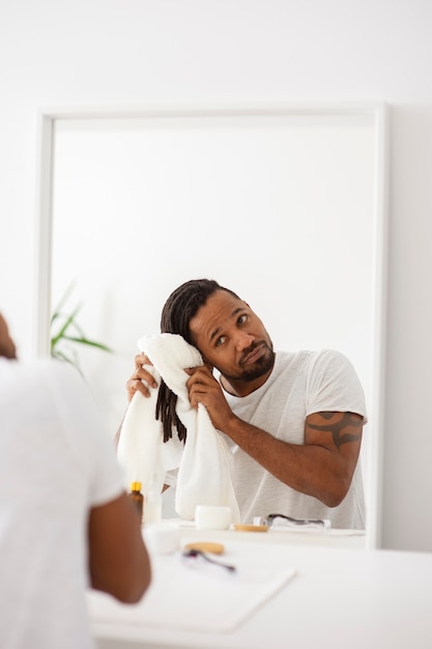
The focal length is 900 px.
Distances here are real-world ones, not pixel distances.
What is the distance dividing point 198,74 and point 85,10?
331 mm

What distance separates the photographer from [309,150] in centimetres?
202

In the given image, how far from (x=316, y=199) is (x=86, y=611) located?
3.86 ft

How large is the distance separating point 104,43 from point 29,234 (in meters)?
0.49

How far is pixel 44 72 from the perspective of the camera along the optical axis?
7.19ft

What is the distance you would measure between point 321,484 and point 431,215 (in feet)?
2.10

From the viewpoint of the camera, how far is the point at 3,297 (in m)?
2.21

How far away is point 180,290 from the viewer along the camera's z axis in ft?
6.76

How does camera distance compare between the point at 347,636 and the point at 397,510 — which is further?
the point at 397,510

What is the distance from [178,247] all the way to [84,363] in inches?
13.9

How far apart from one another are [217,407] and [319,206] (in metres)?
0.50

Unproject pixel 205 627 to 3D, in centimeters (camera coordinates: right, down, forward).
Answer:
(-2, 46, 137)

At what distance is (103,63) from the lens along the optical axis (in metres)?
2.15

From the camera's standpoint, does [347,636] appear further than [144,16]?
No

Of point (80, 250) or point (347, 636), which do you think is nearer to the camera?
point (347, 636)

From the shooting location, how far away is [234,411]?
203 centimetres

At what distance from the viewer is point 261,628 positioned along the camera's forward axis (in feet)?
4.52

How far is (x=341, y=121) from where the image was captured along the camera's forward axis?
6.59 feet

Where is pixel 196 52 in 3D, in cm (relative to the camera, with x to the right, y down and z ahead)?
(-5, -63, 210)

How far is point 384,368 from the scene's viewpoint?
77.8 inches

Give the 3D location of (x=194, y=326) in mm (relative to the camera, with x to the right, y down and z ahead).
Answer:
(-49, 4, 2051)
